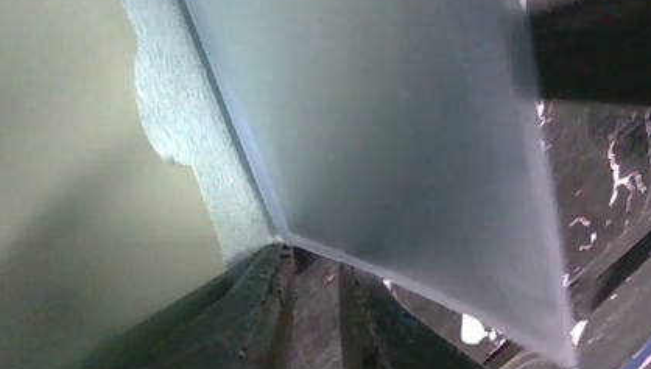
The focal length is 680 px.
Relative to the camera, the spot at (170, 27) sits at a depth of 11.3 centimeters.
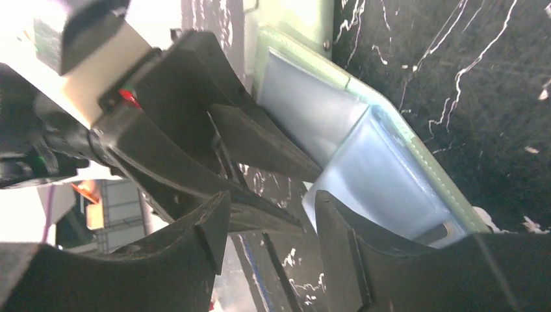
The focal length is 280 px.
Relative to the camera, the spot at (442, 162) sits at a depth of 12.0 centimeters.
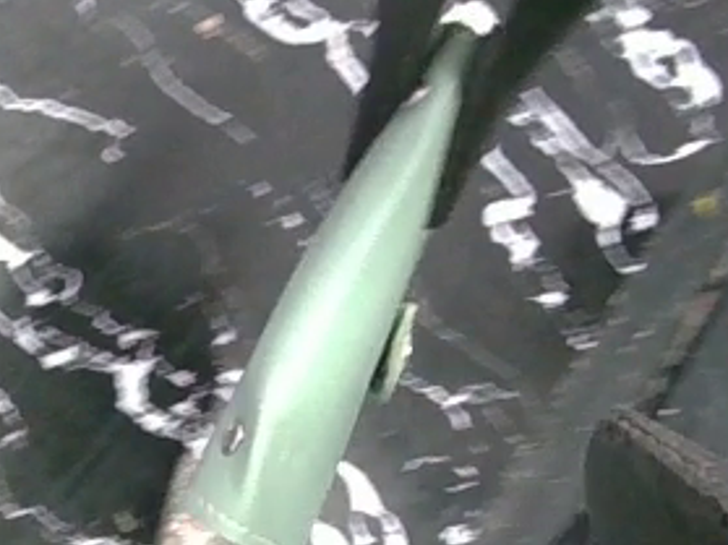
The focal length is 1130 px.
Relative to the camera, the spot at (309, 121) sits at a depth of 35.6 centimeters.
